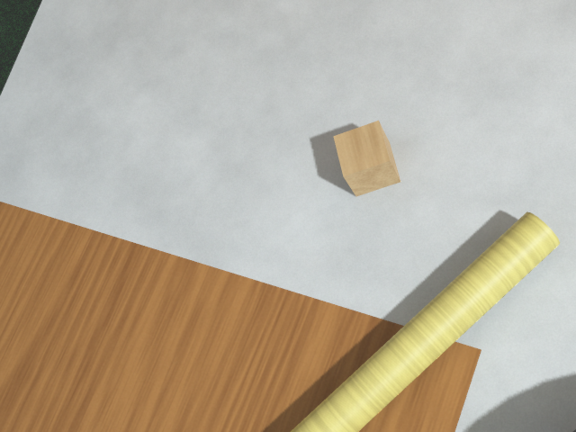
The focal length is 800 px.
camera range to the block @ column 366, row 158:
481 mm
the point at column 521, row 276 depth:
435 mm
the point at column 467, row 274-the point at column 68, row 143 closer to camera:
the point at column 467, row 274
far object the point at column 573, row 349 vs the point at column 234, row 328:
the point at column 234, row 328
